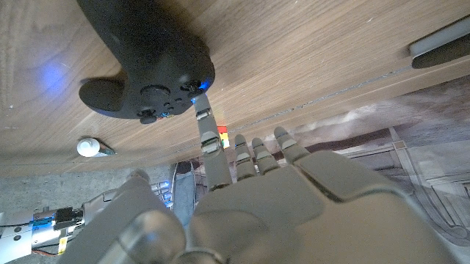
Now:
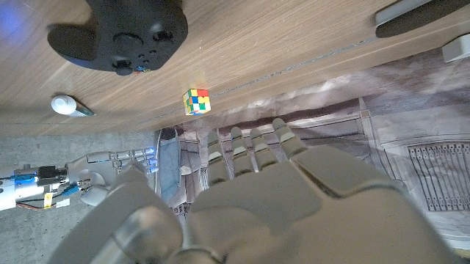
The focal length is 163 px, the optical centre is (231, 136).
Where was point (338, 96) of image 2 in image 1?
[365, 126]
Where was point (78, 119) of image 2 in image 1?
[101, 157]
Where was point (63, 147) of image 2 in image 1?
[84, 184]
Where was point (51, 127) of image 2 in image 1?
[75, 166]
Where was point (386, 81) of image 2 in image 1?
[420, 109]
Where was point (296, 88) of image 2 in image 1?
[316, 119]
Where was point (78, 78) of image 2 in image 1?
[103, 123]
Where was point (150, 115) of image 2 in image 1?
[167, 151]
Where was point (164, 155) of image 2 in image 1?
[179, 190]
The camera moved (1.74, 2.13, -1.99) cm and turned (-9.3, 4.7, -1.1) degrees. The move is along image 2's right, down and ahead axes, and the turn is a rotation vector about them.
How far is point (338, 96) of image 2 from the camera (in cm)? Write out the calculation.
In image 1: (365, 126)
Lens distortion: small
With the camera's turn undone = (365, 126) rotated by (9.3, -4.7, 1.1) degrees = (347, 103)
Shift in x = 347 - 338 = 9 px, too small to triangulate
Depth by eye ≈ 61.4 cm
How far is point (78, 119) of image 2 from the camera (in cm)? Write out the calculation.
In image 1: (101, 157)
Lens distortion: small
With the camera's turn undone = (101, 157) rotated by (9.3, -4.7, 1.1) degrees = (78, 128)
Shift in y = 128 - 119 = 9 px, too small to triangulate
Depth by eye ≈ 53.3 cm
